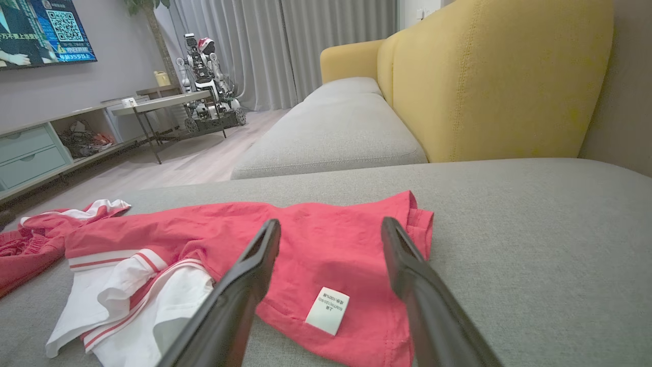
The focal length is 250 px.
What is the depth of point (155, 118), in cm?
284.7
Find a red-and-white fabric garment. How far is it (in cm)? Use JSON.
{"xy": [326, 240], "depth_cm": 24.7}
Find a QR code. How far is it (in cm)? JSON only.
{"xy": [68, 21], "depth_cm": 201.6}
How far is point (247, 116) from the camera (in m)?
3.595
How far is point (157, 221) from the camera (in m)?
0.288
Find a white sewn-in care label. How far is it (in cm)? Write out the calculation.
Pixel: (327, 310)
Opposite edges: (319, 329), (336, 291)
Span in the image = √((336 − 319)² + (329 − 291)²) = 42 px
Physical span ≈ 3.1 cm
Depth = focal length × physical span / span in the image = 250 × 3.1 / 42 = 18.5 cm
